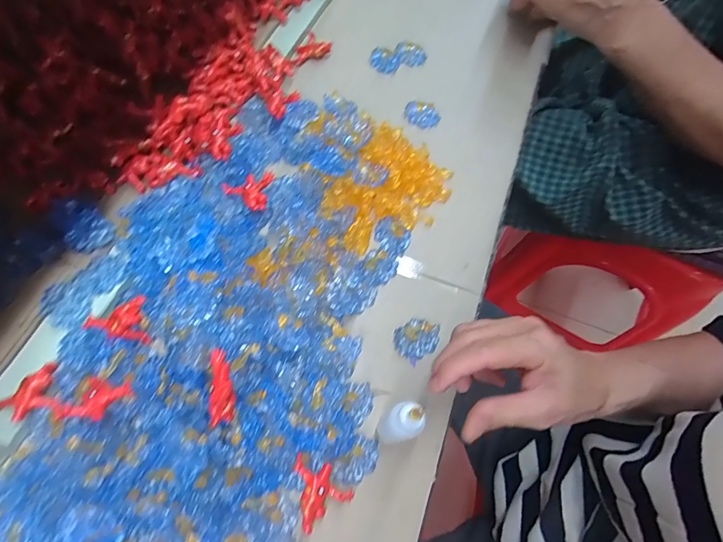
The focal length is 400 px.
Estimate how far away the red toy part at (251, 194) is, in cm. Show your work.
Edge pixels: (222, 184), (270, 183)
True size: about 4.5 cm
Apparent size = sqrt((270 - 222)^2 + (184 - 183)^2) = 48 px
Distance = focal length * true size / apparent size = 400 * 4.5 / 48 = 37.5 cm
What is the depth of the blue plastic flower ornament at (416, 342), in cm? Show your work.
Edge pixels: (413, 318), (413, 365)
True size: about 4.0 cm
Apparent size = 365 - 318 = 47 px
Distance = focal length * true size / apparent size = 400 * 4.0 / 47 = 34.0 cm
